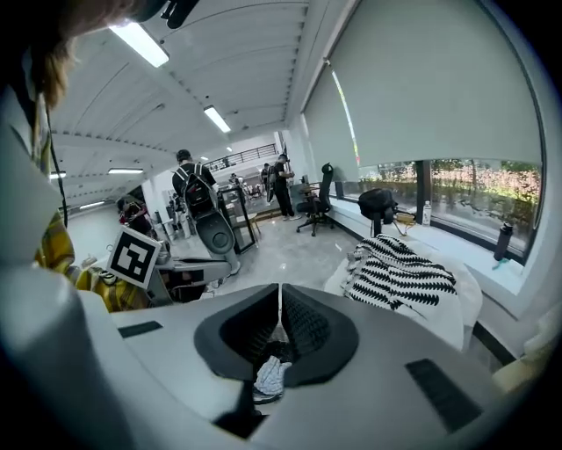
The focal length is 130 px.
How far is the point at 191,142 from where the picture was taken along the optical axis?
318.4 cm

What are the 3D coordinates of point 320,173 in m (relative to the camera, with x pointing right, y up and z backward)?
(0.900, 1.101, -2.851)

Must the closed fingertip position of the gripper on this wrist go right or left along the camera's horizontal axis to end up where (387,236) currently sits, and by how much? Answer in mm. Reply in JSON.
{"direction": "right", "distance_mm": 700}

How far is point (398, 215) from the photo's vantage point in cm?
102.3

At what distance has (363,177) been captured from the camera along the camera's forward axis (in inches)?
62.11

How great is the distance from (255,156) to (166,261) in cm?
493.8

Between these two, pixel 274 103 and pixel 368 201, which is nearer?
pixel 368 201

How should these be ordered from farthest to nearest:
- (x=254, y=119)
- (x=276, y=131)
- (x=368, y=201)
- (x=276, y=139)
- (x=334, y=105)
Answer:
(x=276, y=139)
(x=276, y=131)
(x=254, y=119)
(x=334, y=105)
(x=368, y=201)

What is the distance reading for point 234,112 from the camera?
2565 millimetres

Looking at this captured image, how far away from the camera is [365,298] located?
1.763 feet

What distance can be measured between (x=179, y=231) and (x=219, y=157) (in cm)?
291.0

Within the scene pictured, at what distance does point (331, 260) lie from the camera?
4.630ft

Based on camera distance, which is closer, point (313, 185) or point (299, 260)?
point (299, 260)

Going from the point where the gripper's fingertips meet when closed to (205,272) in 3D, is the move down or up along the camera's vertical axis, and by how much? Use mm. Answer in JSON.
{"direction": "down", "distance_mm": 28}

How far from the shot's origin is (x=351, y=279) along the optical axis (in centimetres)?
69.2

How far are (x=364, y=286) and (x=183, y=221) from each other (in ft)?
15.343

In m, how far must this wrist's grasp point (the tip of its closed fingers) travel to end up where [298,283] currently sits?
1.236

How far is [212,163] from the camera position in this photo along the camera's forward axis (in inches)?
166.91

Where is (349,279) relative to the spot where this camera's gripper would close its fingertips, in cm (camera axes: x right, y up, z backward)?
(41.8, -29.4, -61.4)

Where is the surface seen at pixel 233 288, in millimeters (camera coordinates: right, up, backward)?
(-522, -723, -1306)

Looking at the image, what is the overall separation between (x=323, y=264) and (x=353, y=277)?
0.717 metres

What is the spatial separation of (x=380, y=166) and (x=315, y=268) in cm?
138.1

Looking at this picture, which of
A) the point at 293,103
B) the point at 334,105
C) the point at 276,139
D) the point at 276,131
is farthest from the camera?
the point at 276,139

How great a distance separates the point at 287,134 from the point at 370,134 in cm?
349.7

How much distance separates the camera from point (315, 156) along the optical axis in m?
2.864

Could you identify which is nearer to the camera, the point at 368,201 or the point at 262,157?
the point at 368,201

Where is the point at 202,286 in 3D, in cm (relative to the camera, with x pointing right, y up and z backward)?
(-13.2, -10.9, -19.1)
